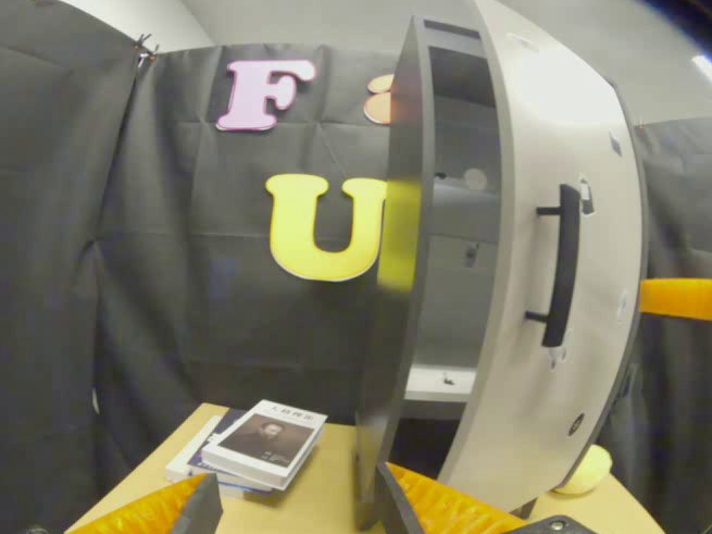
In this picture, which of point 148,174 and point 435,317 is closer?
point 435,317

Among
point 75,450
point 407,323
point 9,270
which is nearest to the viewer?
point 407,323

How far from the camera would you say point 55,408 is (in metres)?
0.602

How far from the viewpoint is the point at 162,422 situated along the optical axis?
0.880 metres

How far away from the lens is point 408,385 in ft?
1.510

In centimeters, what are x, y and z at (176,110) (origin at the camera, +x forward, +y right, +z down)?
(94.4, -56.2, -62.3)

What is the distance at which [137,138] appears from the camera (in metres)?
0.891

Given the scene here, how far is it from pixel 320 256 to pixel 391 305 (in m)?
0.435

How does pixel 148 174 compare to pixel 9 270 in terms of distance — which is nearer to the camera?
pixel 9 270

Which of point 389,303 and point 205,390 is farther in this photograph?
point 205,390

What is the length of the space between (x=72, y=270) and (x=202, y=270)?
0.395 metres

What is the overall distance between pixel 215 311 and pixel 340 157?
638 millimetres

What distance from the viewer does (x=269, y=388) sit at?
950 millimetres

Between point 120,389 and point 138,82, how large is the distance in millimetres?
1237

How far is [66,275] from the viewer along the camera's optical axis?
71.0 cm

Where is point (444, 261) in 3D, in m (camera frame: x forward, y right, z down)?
(0.753, 0.196, -0.017)

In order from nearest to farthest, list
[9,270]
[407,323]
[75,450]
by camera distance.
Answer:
[407,323] → [9,270] → [75,450]

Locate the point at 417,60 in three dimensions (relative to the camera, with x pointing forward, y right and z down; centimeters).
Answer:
(43.5, 11.0, -35.7)

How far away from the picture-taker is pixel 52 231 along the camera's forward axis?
665mm

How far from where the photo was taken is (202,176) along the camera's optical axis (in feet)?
3.110

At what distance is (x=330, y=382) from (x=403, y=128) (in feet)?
2.559

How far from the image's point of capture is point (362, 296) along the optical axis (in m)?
0.955

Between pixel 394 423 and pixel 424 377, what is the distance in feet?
0.331
